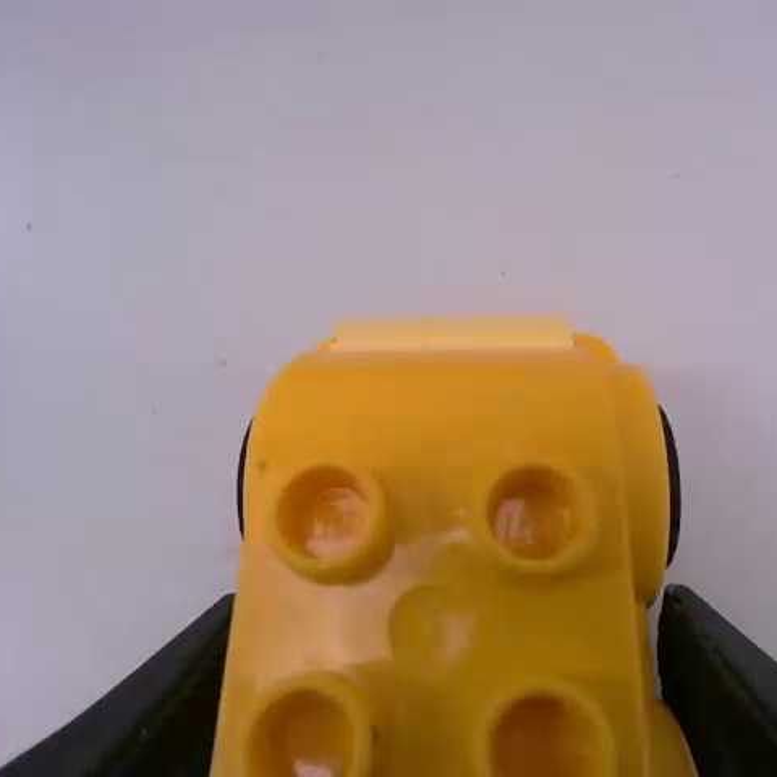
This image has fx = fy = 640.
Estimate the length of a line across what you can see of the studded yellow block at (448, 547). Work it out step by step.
Actual size ≈ 4.8 cm
Edge pixels: (242, 547), (666, 547)
Apparent size = 666 − 242 = 424 px
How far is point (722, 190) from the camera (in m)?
0.139
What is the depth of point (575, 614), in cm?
6.3
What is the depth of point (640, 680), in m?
0.063
